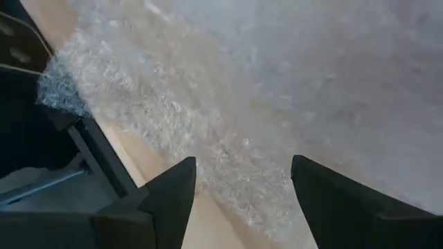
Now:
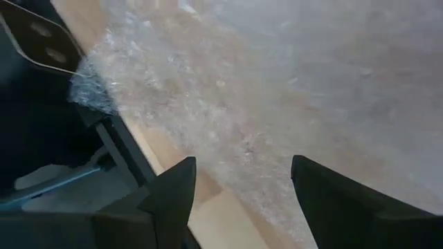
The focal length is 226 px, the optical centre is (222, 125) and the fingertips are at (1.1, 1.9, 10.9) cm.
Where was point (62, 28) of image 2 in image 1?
[31, 28]
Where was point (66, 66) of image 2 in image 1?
[33, 67]
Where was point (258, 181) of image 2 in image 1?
[234, 183]
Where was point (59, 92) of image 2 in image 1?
[27, 94]
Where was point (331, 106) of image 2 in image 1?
[297, 109]
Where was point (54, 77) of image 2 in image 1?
[20, 79]
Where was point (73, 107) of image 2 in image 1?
[42, 110]
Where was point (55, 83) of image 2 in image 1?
[21, 85]
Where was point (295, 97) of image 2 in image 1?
[265, 100]
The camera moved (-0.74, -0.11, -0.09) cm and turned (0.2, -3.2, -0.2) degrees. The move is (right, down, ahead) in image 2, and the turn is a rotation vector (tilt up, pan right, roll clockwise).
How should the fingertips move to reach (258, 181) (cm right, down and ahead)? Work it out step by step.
In image 1: (234, 183)
Lens distortion: small
With the camera's turn undone = (234, 183) rotated by (-0.2, 3.2, 0.2) degrees = (247, 184)
Parallax in x = 247 - 258 = -11 px
Pixels from centre = 247 - 222 = 25 px
Depth = (focal length · move right - pixels from centre · move ahead) / parallax = (226 · (-0.74) - 25 · (-0.09)) / (-11) = (-167.24 - (-2.25)) / (-11) = -164.99 / (-11) = 15.0 cm
Right of the camera = (x - centre x) · depth / focal length = (258 - 222) · 15.0 / 226 = 2.4 cm
Down from the camera = (y - centre y) · depth / focal length = (181 - 125) · 15.0 / 226 = 3.7 cm
Offset = (right, down, depth) - fingertips = (2.4, 3.7, 15.0) - (1.1, 1.9, 10.9) = (1.3, 1.8, 4.1) cm
Would closing now pinch that exact spot? no
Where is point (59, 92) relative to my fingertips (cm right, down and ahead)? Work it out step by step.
In image 1: (27, 94)
Lens distortion: small, but the point shifts too little to triangulate reliably
Depth ≈ 12.9 cm
Right of the camera = (x - centre x) · depth / focal length = (59 - 222) · 12.9 / 226 = -9.3 cm
Down from the camera = (y - centre y) · depth / focal length = (92 - 125) · 12.9 / 226 = -1.9 cm
Offset = (right, down, depth) - fingertips = (-9.3, -1.9, 12.9) - (1.1, 1.9, 10.9) = (-10.4, -3.8, 2.0) cm
Would closing now pinch that exact spot? no
